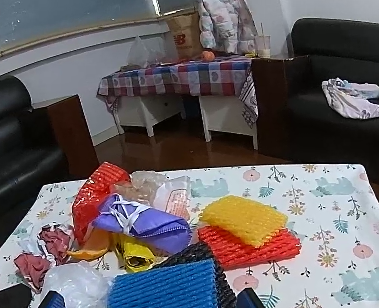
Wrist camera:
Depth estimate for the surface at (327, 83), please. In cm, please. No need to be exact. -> ~134 centimetres
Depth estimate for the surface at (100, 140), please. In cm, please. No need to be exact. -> ~224 centimetres
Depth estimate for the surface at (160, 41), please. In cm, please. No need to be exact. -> ~264 centimetres
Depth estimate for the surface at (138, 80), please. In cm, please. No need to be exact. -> ~194 centimetres
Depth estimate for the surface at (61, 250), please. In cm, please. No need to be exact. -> ~26 centimetres
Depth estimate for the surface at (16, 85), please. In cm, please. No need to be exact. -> ~149 centimetres
